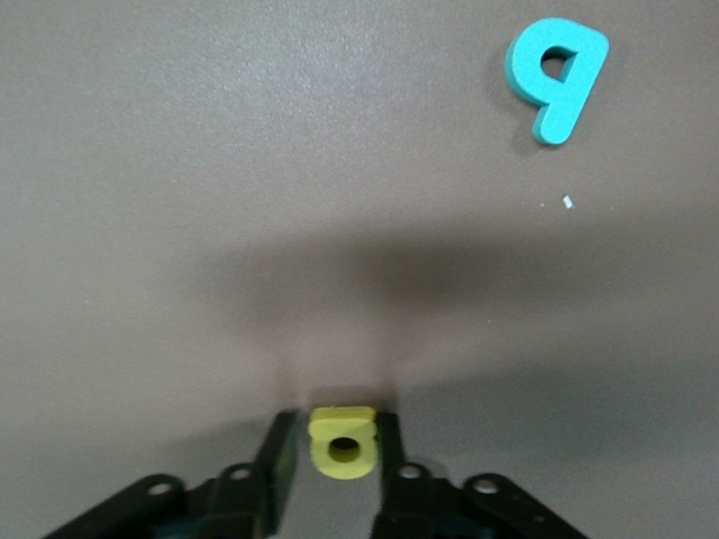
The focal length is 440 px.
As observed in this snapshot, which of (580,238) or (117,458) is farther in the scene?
(117,458)

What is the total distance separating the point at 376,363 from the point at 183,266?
73 millimetres

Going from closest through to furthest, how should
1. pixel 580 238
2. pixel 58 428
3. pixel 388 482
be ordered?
1. pixel 388 482
2. pixel 580 238
3. pixel 58 428

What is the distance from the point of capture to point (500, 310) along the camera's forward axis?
14.4 cm

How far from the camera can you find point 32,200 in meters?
0.14

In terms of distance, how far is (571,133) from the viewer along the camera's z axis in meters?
0.13

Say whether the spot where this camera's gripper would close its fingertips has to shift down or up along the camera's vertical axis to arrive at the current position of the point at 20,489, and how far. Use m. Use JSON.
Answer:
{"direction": "down", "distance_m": 0.020}

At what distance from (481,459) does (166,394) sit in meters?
0.12

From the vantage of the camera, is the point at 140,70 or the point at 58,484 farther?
the point at 58,484

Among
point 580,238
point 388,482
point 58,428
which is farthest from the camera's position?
point 58,428

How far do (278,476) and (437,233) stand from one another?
9.0 centimetres

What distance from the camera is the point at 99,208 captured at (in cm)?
14.1

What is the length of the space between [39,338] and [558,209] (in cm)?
18.2

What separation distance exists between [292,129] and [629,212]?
0.356ft

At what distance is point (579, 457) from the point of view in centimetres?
15.6

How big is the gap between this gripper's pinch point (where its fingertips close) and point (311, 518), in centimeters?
3.2

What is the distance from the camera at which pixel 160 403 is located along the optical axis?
156 millimetres

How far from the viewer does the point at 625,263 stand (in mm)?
140

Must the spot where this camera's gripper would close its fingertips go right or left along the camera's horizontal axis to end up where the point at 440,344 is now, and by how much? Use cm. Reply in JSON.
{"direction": "right", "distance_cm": 3.7}

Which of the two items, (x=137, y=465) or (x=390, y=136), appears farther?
(x=137, y=465)

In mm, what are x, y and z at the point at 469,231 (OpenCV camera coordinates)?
(34, -14, 139)

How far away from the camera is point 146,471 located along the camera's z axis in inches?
6.39

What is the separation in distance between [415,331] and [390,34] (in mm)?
92

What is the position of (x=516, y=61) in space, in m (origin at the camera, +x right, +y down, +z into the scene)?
(0.043, -0.060, 0.121)

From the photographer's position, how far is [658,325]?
14.4 centimetres

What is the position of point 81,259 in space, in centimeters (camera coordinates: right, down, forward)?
(-9.5, -0.5, 14.5)

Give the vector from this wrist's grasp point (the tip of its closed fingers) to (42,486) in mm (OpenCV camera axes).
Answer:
(-113, 19, 1)
